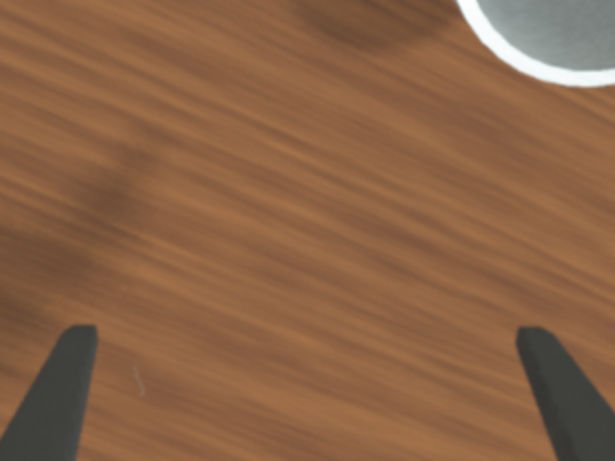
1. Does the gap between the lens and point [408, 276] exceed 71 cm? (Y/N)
N
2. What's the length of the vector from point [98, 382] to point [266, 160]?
10.4 cm
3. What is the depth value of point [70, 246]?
27.7 cm
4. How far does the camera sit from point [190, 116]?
26.1 cm
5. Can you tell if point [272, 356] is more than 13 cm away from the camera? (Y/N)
Y
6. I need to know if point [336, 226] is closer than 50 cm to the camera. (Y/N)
Y
